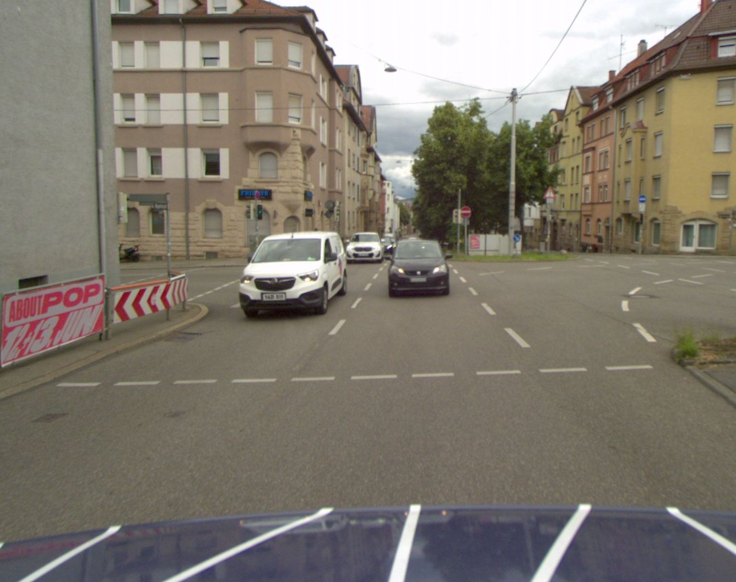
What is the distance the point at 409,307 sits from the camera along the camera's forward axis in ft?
40.0

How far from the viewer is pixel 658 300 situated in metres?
10.3

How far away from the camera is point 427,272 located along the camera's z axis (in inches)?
532

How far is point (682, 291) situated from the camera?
1159 centimetres

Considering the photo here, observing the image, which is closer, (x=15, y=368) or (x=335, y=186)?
(x=15, y=368)

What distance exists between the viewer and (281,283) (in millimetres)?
10487

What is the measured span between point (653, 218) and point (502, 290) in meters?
30.7

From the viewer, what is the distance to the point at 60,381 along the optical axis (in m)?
6.91

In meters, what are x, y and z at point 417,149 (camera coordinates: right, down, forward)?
(4.57, -12.54, 43.28)

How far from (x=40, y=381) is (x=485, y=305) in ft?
25.1

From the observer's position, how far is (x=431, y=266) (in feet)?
44.8

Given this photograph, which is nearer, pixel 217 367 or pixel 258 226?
pixel 217 367

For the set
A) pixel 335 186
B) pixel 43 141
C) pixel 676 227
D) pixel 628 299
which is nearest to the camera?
pixel 43 141

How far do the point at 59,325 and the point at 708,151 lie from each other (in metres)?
38.4

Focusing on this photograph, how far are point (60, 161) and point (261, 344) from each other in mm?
5480

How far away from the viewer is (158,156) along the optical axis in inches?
1218

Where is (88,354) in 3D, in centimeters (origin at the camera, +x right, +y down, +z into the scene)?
(-414, 93, 813)

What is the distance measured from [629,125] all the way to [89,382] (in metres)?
42.6

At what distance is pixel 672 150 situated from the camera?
33.0 metres

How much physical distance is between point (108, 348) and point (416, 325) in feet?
17.2

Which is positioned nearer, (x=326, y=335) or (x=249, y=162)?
(x=326, y=335)

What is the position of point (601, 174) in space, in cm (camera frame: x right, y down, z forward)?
(2321, -1146, 4671)

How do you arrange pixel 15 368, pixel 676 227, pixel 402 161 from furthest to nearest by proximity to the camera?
pixel 402 161 → pixel 676 227 → pixel 15 368
